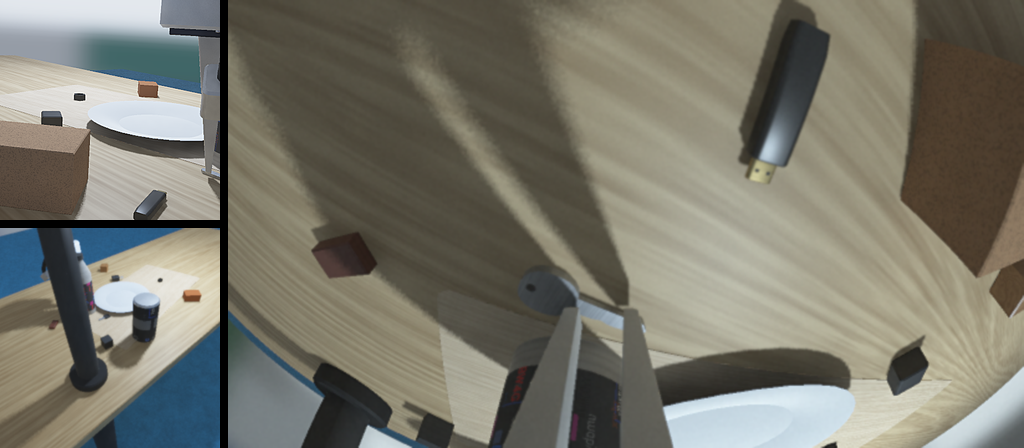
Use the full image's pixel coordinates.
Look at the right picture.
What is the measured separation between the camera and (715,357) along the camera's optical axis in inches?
5.61

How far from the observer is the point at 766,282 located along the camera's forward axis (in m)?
0.116

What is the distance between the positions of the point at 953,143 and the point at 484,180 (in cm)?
14.7

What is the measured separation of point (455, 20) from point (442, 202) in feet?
0.194

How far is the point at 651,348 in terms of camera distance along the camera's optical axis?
0.453ft

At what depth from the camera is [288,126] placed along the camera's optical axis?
0.079 metres

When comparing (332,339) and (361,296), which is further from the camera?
(332,339)

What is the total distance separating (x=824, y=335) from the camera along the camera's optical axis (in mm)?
136

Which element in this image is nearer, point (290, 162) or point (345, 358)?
point (290, 162)

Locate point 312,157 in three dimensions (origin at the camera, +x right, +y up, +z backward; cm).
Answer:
(-12.7, 2.7, -8.8)

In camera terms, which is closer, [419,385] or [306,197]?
[306,197]

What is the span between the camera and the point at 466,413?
19.9 centimetres

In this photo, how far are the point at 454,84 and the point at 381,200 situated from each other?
0.056 m

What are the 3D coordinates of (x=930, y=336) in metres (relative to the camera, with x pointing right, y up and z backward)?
(0.212, -0.078, -0.148)

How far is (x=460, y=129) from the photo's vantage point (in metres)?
0.086

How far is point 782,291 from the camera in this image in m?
0.119

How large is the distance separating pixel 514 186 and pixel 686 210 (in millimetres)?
53
